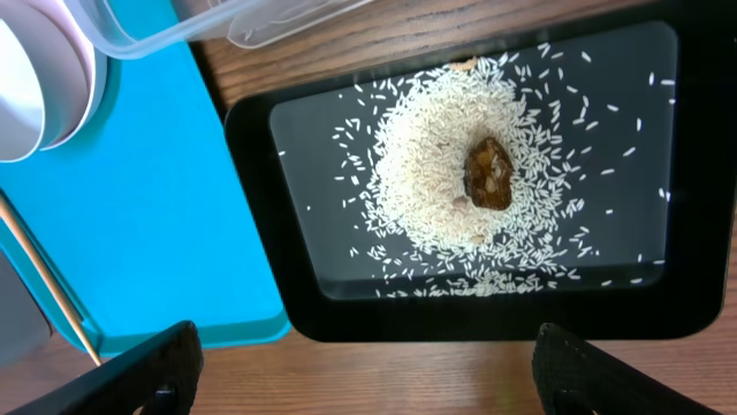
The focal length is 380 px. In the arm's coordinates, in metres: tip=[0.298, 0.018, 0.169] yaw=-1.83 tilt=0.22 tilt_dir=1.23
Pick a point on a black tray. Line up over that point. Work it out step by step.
Black tray: at (663, 309)
Spot straight below the gripper: (422, 159)
Error right in the picture ≈ 0.161 m
Error up in the picture ≈ -0.085 m
Picture right, in the arm's axes = (cos(yaw), sin(yaw)) = (cos(-1.83), sin(-1.83)) = (-0.256, -0.967)
Picture up, in the arm's axes = (-sin(yaw), cos(yaw)) = (0.967, -0.256)
Move = error right × picture right + error up × picture up = 0.161 × (-0.256, -0.967) + (-0.085) × (0.967, -0.256) = (-0.123, -0.134) m
New position = tip + move = (0.298, 0.018) + (-0.123, -0.134) = (0.175, -0.116) m
Distance to move = √((-0.123)² + (-0.134)²) = 0.182 m
Lined up already (within 0.02 m)? 0.182 ≥ 0.02, so no
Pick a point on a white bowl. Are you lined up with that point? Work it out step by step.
White bowl: at (24, 111)
Spot straight below the gripper: (422, 159)
Error right in the picture ≈ -0.326 m
Error up in the picture ≈ 0.019 m
Picture right, in the arm's axes = (cos(yaw), sin(yaw)) = (cos(-1.83), sin(-1.83)) = (-0.256, -0.967)
Picture up, in the arm's axes = (-sin(yaw), cos(yaw)) = (0.967, -0.256)
Move = error right × picture right + error up × picture up = -0.326 × (-0.256, -0.967) + 0.019 × (0.967, -0.256) = (0.102, 0.310) m
New position = tip + move = (0.298, 0.018) + (0.102, 0.310) = (0.400, 0.328) m
Distance to move = √(0.102² + 0.310²) = 0.326 m
Lined up (within 0.02 m)? 0.326 ≥ 0.02, so no
